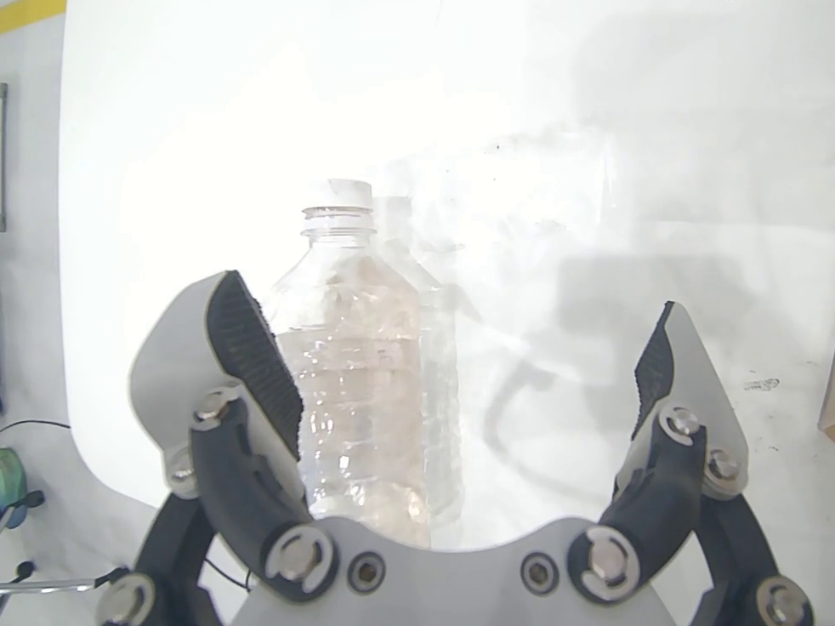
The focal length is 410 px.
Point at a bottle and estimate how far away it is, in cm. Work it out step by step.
Position in the image: (443, 483)
Edges: (402, 197), (460, 509)
Apparent size = √((460 − 402)² + (509 − 197)²) = 317 px
Actual size ≈ 16.1 cm
Distance = focal length × actual size / apparent size = 410 × 16.1 / 317 = 20.8 cm
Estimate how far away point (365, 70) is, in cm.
19.7
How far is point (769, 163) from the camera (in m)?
0.15
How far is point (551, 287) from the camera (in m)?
0.18
